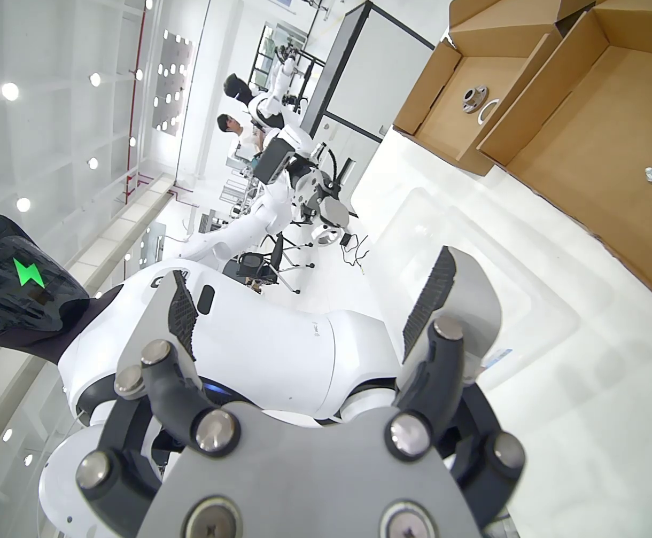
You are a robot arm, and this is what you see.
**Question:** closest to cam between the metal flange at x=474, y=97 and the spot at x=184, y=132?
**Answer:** The metal flange at x=474, y=97

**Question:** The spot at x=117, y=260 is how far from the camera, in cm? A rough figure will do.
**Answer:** 491 centimeters

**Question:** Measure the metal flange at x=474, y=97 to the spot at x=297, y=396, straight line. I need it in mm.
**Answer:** 676 millimeters

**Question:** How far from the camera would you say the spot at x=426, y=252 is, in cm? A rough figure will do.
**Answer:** 52 centimeters

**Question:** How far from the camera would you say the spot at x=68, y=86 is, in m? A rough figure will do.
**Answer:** 3.33 meters

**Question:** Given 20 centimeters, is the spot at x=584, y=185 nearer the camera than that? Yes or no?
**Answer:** No

